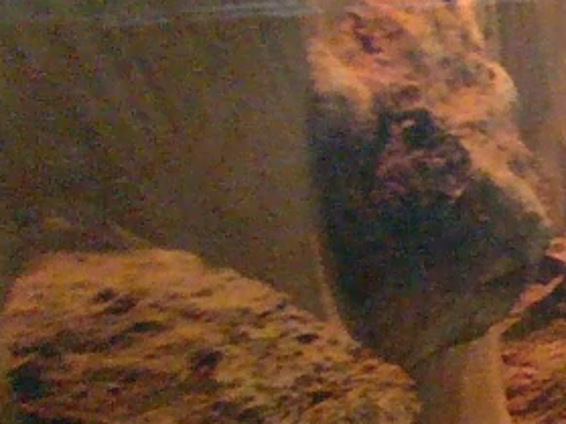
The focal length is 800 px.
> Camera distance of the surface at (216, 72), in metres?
0.079
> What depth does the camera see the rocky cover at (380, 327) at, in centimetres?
8.7
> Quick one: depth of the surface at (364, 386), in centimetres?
8.7
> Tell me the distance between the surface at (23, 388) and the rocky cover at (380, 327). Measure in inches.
1.4
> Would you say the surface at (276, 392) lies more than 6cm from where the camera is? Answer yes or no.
yes
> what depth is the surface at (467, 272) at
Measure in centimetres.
8.7
